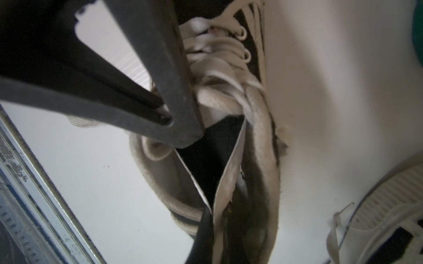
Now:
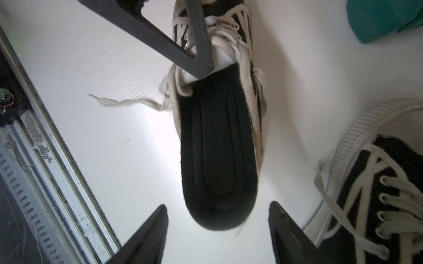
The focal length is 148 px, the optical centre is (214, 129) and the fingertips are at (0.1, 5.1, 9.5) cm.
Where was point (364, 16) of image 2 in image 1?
out of view
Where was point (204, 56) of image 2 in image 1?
[186, 123]
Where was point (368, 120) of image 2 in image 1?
[414, 184]
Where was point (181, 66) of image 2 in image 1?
[148, 136]
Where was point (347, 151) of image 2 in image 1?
[376, 217]
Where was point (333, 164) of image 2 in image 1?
[353, 222]
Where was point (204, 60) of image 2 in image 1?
[186, 127]
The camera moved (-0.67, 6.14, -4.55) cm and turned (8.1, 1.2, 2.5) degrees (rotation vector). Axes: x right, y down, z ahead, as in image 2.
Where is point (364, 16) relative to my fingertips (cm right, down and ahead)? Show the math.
Same point in image 1: out of view, so can't triangulate
Estimated depth: about 15.5 cm
Right of the camera: about 15.8 cm
Down from the camera: about -11.1 cm
Offset = (right, down, depth) - fingertips = (15.8, -11.1, 15.5) - (0.1, 5.1, 9.5) = (15.7, -16.2, 6.0) cm
Would closing now pinch that exact spot? no
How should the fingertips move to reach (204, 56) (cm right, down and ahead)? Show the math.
Same point in image 1: (186, 123)
Lens distortion: small
Without the rotation = (186, 123) rotated by (-8.1, -1.2, -2.5) degrees = (183, 145)
Shift in y = 145 - 56 = 89 px
Pixels from centre = 145 - 129 = 16 px
Depth = (focal length * move down - pixels from centre * move ahead) / shift = (148 * 6.14 - 16 * (-4.55)) / 89 = (908.72 - (-72.8)) / 89 = 981.52 / 89 = 11.0 cm
Right of the camera: about -0.7 cm
Down from the camera: about -5.1 cm
Offset = (right, down, depth) - fingertips = (-0.7, -5.1, 11.0) - (0.1, 5.1, 9.5) = (-0.8, -10.2, 1.5) cm
Would closing now pinch that exact spot? no
